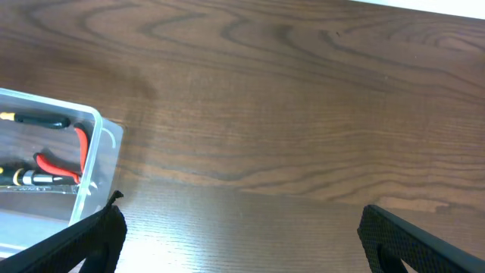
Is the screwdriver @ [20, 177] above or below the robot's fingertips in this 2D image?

above

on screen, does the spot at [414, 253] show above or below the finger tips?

below

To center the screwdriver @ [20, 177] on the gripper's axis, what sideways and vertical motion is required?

left: 31.7 cm; down: 12.8 cm

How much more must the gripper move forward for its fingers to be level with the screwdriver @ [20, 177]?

21.9 cm

